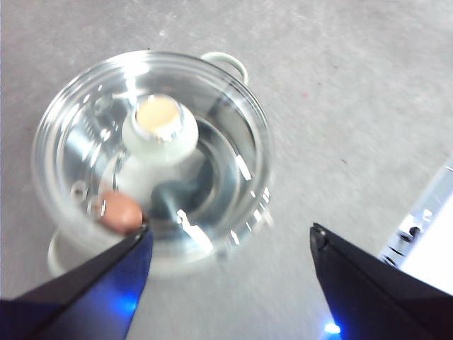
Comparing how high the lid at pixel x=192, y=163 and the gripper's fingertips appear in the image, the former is higher.
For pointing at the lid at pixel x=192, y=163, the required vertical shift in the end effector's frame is down.
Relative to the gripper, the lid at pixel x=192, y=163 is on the left.
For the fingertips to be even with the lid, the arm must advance 12.5 in.
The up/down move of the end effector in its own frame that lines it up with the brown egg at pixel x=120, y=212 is 3.6 in down.
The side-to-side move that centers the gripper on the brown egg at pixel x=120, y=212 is 4.7 in to the left.
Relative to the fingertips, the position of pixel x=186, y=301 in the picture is lower.
